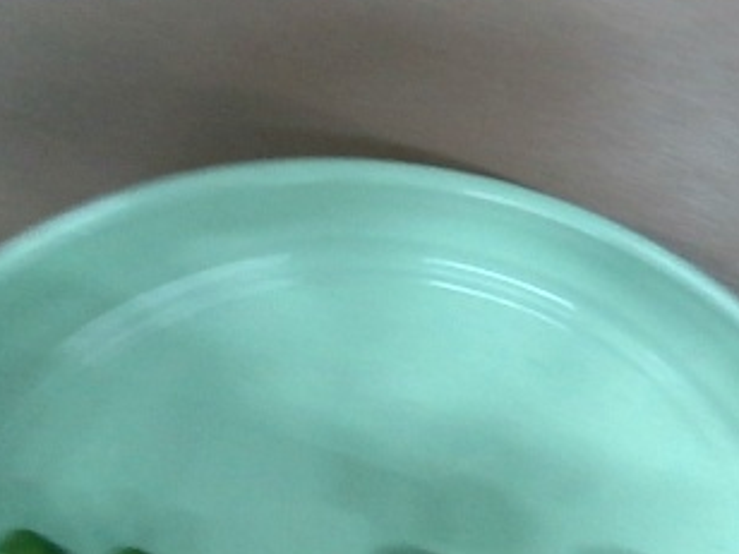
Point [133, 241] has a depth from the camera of 14.8 cm.
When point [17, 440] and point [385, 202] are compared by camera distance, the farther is point [17, 440].
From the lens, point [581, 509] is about 16.4 cm away.
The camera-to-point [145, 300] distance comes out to 16.1 cm.
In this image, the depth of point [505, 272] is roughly 15.4 cm.
